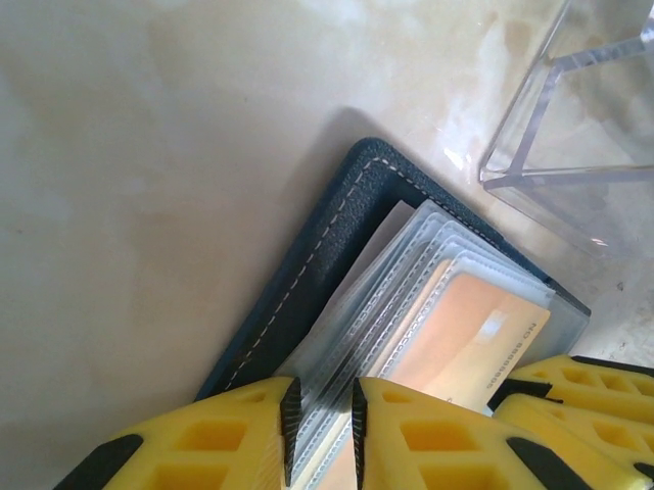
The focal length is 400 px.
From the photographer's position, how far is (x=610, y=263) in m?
0.183

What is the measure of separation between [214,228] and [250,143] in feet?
0.053

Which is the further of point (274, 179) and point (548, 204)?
point (548, 204)

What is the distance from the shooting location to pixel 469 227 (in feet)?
0.334

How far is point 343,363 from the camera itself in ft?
0.292

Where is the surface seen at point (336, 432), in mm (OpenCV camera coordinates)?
(4, 45, 98)

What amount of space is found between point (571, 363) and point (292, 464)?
0.390 feet

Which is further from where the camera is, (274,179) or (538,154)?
(538,154)

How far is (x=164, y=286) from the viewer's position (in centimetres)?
7.1

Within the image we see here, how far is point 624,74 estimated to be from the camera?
12.0 centimetres

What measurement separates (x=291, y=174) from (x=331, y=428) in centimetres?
6.1

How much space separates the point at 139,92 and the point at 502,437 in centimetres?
7.6

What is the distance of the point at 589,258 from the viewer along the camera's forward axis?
16.7cm

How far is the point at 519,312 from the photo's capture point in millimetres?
117

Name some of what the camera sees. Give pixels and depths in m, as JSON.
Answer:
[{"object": "orange credit card", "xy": [480, 337], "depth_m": 0.111}]

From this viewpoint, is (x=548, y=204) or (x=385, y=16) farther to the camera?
(x=548, y=204)

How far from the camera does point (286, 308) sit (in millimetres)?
81

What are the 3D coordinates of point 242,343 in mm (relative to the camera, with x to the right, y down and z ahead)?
(-16, 19, 81)
